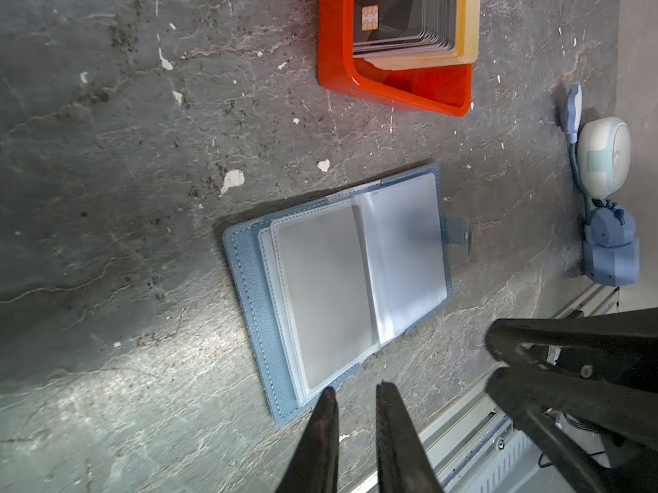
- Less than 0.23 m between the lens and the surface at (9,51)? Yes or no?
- yes
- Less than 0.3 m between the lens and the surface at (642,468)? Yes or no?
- yes
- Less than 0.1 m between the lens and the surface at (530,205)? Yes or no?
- no
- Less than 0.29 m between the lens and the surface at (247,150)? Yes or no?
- yes
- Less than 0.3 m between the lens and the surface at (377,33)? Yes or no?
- yes
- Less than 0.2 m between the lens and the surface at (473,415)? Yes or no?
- no
